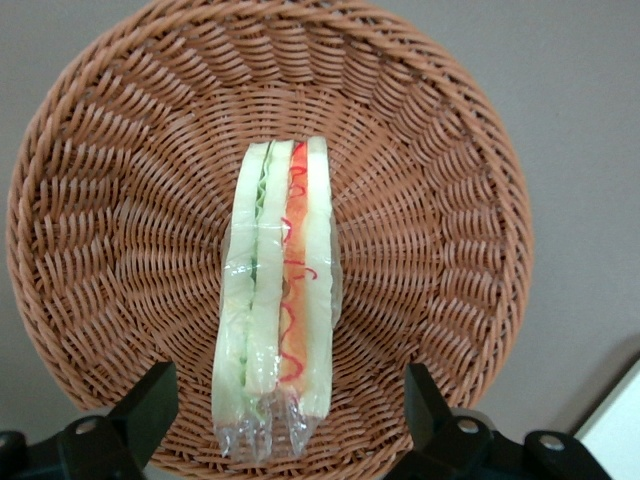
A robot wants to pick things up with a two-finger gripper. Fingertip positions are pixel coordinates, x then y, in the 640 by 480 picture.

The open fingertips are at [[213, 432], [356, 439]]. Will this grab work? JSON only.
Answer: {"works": false, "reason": "off_balance"}

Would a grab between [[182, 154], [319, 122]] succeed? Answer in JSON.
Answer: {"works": false, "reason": "slips"}

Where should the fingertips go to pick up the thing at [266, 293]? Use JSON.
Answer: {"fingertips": [[195, 325], [359, 319]]}

